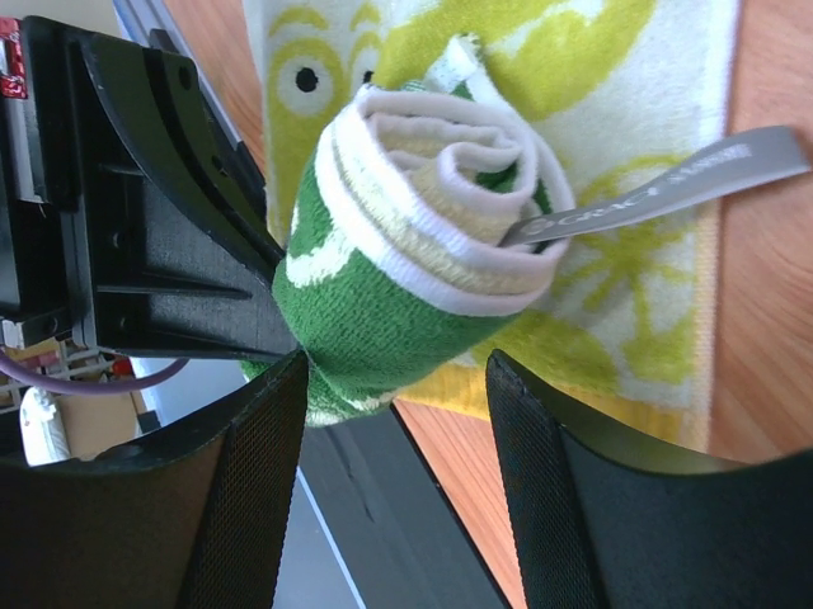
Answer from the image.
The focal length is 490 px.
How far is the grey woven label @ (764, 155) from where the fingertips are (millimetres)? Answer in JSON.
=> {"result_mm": 103}
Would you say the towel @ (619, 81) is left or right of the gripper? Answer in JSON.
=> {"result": "right"}
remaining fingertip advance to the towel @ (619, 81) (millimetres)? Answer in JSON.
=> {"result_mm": 34}
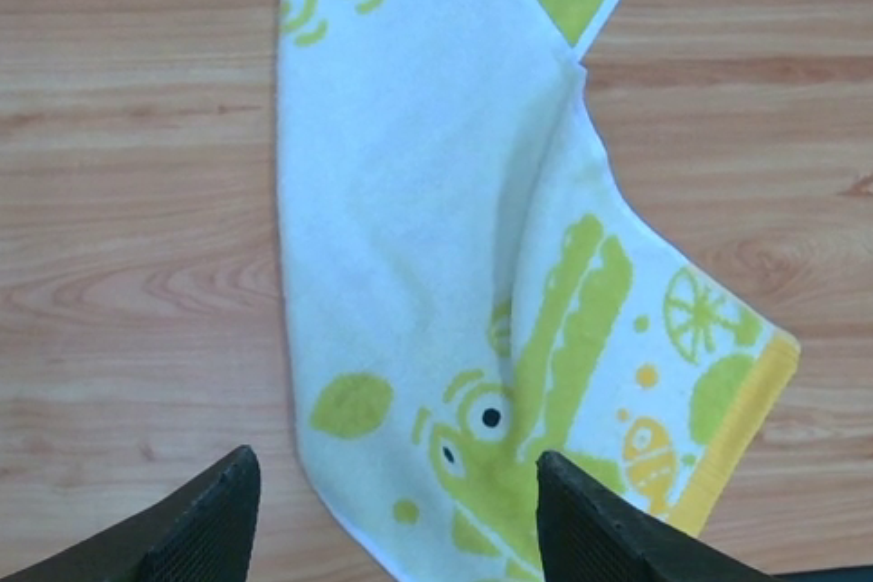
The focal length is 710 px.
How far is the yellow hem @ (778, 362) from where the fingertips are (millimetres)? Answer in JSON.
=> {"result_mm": 290}
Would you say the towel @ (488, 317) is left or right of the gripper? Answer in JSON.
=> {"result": "right"}
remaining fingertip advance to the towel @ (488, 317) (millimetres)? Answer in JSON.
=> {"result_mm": 168}
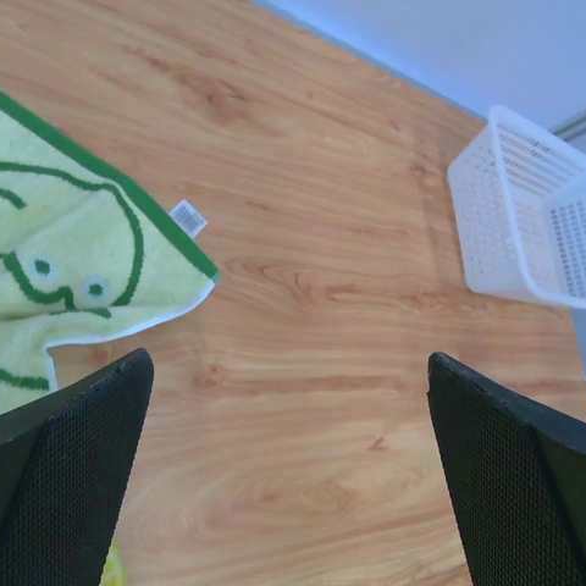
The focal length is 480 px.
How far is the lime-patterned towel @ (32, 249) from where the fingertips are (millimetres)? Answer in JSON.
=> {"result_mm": 249}
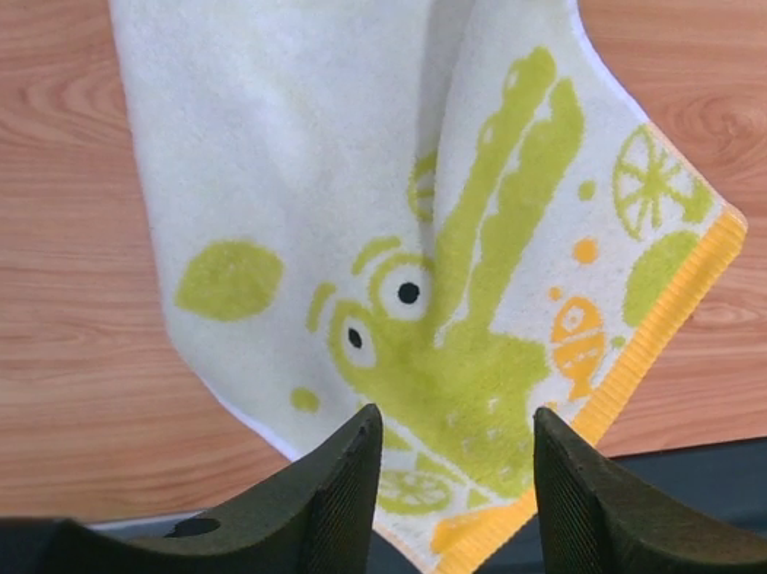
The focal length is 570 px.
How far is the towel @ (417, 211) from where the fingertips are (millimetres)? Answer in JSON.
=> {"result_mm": 117}
